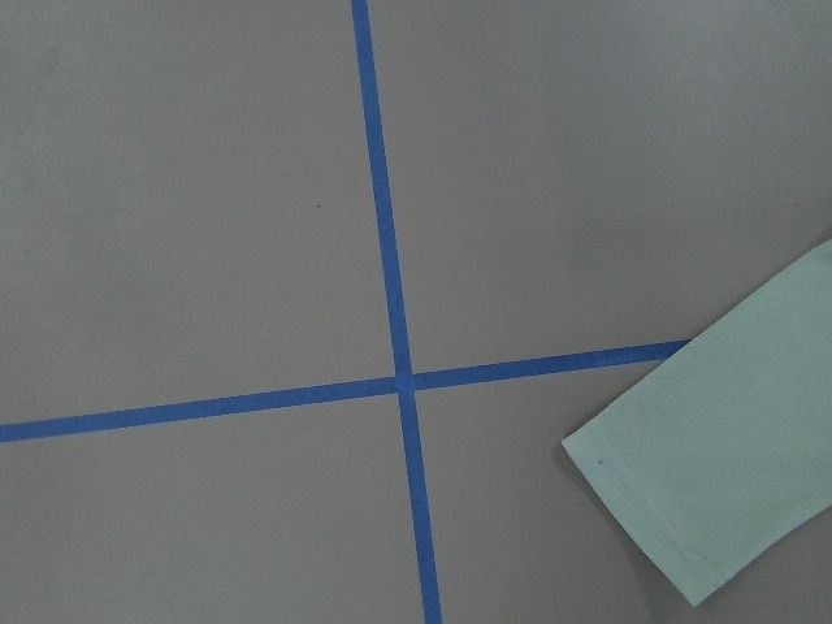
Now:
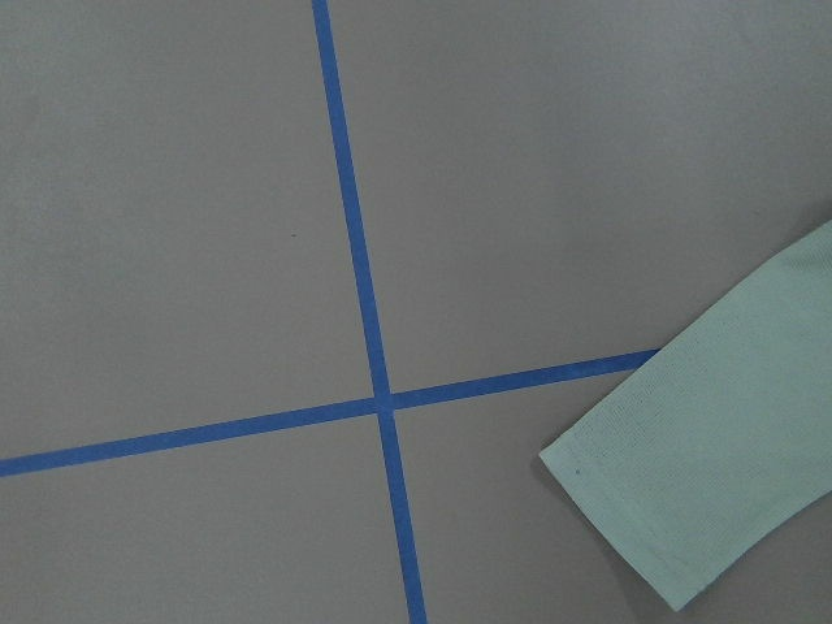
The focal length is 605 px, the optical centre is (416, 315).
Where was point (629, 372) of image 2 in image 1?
[658, 362]
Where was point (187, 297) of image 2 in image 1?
[207, 265]
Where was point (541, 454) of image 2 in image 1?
[564, 442]
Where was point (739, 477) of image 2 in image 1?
[763, 474]
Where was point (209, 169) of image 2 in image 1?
[234, 133]
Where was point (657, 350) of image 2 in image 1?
[687, 341]
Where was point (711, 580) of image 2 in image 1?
[730, 576]
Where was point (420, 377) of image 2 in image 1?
[443, 358]
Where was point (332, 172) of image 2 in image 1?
[360, 141]
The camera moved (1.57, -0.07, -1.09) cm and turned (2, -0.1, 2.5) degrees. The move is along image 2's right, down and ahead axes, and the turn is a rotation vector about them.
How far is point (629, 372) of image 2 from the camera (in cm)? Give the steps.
Match in image 1: (658, 362)
Lens distortion: small
Corrected for the turn = (658, 362) rotated by (-2, 0.1, -2.5) degrees = (662, 373)
Shift in x = 662 − 629 = 33 px
Pixels from centre = 662 − 416 = 246 px
Depth = (focal length × move right − pixels from centre × move ahead) ÷ shift = (605 × 1.57 − 246 × (-1.09)) ÷ 33 = (949.85 − (-268.14)) ÷ 33 = 1217.99 ÷ 33 = 36.9 cm
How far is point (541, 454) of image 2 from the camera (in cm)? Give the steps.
Match in image 1: (564, 442)
Lens distortion: small
Corrected for the turn = (564, 442) rotated by (-2, 0.1, -2.5) degrees = (572, 458)
Shift in x = 572 − 541 = 31 px
Pixels from centre = 572 − 416 = 156 px
Depth = (focal length × move right − pixels from centre × move ahead) ÷ shift = (605 × 1.57 − 156 × (-1.09)) ÷ 31 = (949.85 − (-170.04)) ÷ 31 = 1119.89 ÷ 31 = 36.1 cm
